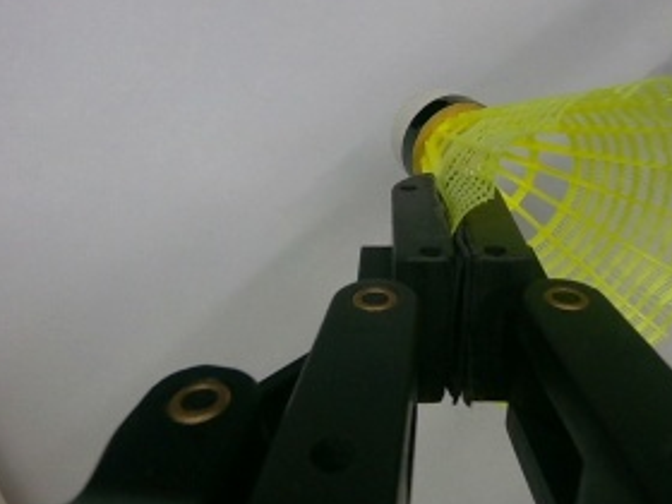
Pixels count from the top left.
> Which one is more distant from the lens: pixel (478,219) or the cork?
the cork
